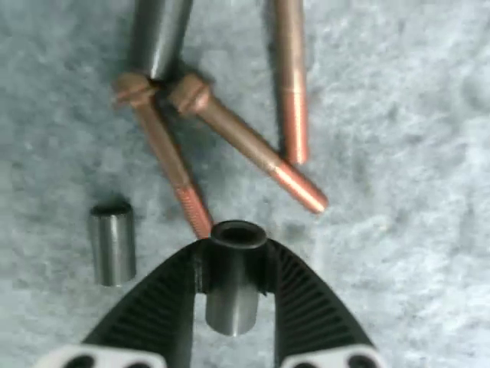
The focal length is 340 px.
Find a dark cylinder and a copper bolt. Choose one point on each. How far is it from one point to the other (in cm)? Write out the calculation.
Dark cylinder: pixel (237, 247), depth ≈ 10.9 cm
Copper bolt: pixel (191, 96), depth ≈ 12.3 cm
Offset across the image ≈ 5.4 cm
Depth offset = 12.3 - 10.9 = 1.4 cm
Total distance = sqrt(offset across the image^2 + depth offset^2) = sqrt(5.4^2 + 1.4^2) = 5.6 cm
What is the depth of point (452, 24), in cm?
12.1
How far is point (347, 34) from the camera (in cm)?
12.5
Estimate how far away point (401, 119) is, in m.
0.133
